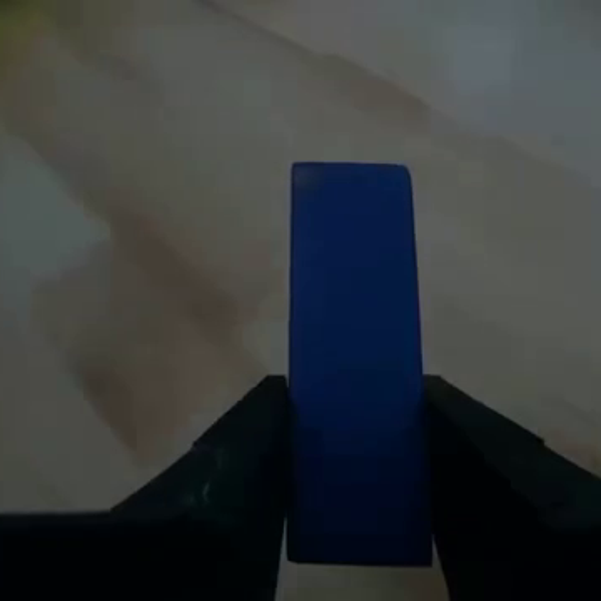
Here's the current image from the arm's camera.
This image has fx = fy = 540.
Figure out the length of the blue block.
around 7 cm
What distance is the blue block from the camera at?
Roughly 8 cm.
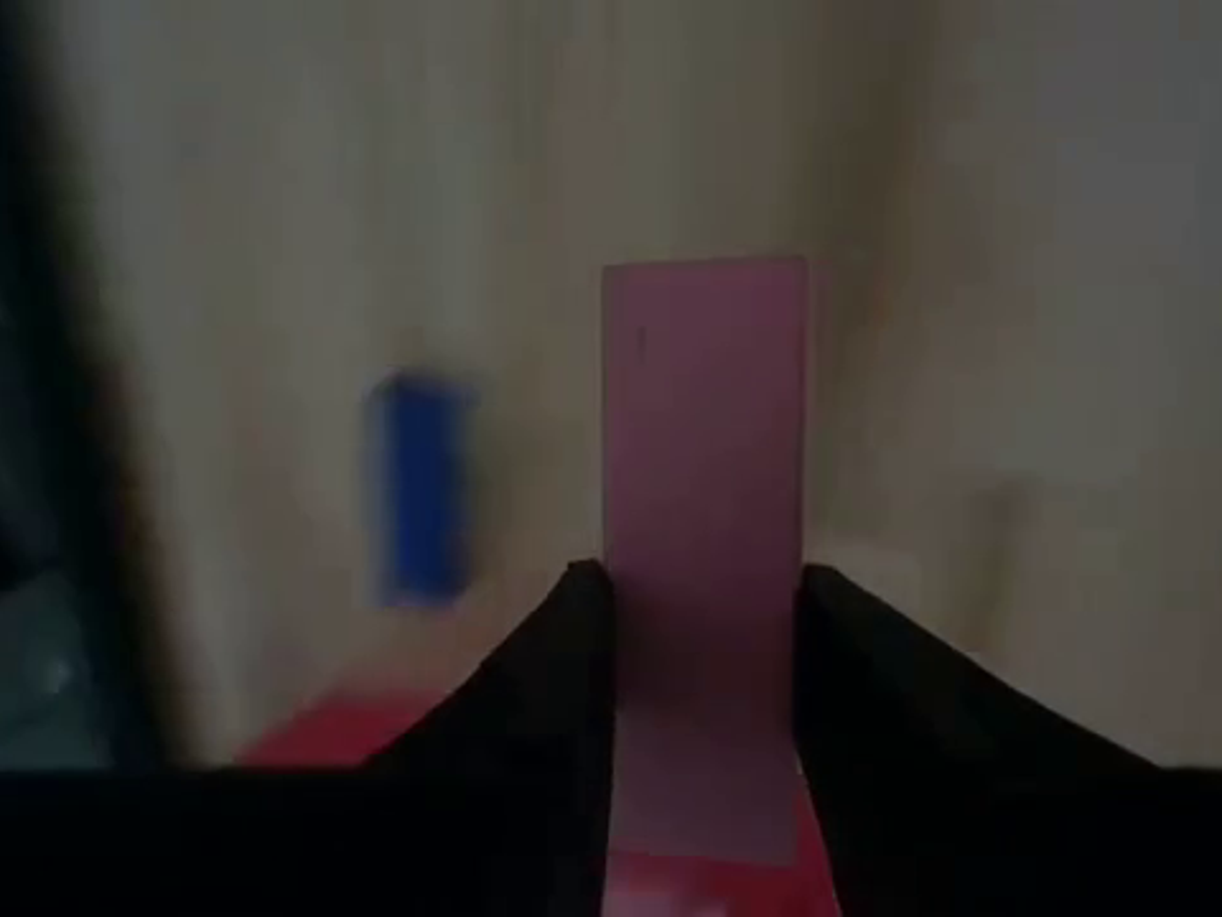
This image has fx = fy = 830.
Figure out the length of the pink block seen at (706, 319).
around 7 cm
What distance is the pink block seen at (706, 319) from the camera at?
Roughly 10 cm.
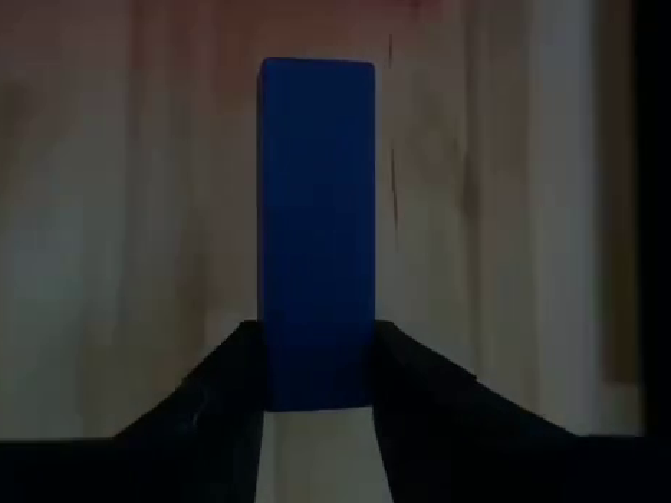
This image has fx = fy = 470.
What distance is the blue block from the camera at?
Roughly 9 cm.
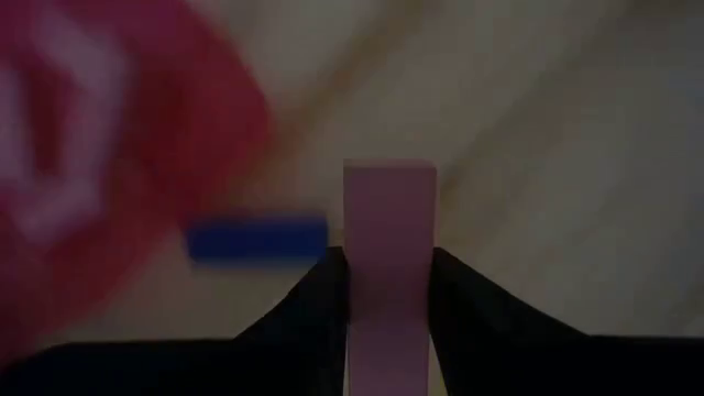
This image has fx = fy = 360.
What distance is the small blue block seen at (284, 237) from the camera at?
Roughly 19 cm.
